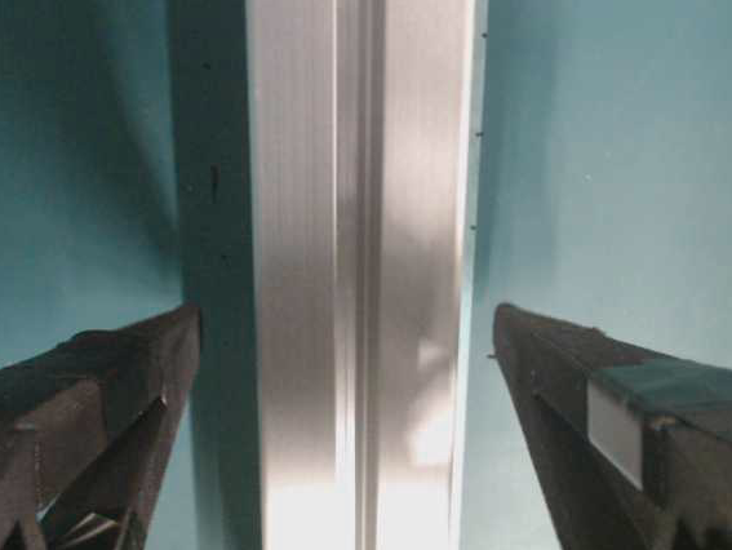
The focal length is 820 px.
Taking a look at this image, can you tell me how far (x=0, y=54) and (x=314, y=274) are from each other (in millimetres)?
77

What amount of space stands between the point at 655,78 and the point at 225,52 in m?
0.088

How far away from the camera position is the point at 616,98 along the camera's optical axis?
0.172 metres

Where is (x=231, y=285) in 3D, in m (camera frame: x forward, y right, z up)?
(0.177, -0.029, -0.002)

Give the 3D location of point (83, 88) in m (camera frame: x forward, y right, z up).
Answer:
(0.165, -0.057, 0.038)

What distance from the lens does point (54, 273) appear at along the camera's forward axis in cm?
17.7

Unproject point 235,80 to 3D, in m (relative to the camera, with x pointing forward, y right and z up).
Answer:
(0.165, -0.026, 0.039)

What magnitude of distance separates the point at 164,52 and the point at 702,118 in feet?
0.368

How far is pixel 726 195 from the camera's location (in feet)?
0.584

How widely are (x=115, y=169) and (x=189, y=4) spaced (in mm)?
37

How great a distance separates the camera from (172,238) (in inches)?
6.87

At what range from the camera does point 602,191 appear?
178 mm

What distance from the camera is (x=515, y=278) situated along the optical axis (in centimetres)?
18.3

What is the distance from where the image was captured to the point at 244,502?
0.192 meters

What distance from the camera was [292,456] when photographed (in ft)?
0.535

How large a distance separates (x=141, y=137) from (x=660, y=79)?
108 millimetres

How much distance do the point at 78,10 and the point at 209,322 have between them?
0.069 metres

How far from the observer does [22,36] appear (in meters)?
0.162
